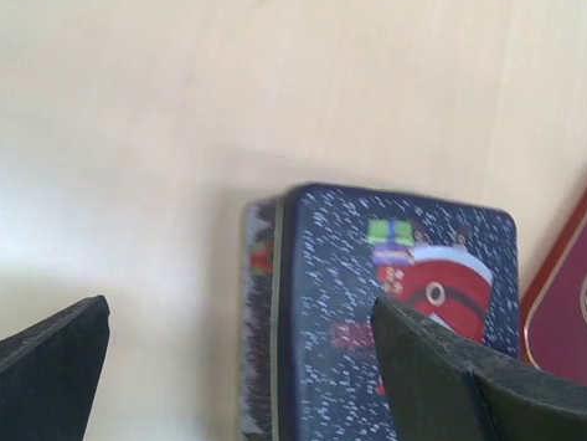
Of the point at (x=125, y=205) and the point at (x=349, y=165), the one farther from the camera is the point at (x=349, y=165).
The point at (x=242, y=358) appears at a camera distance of 27.4 centimeters.
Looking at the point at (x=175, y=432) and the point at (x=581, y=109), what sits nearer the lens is the point at (x=175, y=432).
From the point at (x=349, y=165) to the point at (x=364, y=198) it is 7.6 centimeters.
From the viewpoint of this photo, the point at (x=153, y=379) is 25.2 centimeters away.
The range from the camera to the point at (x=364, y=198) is 26.1 centimeters.
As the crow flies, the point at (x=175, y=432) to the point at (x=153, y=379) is 3.3 centimeters.
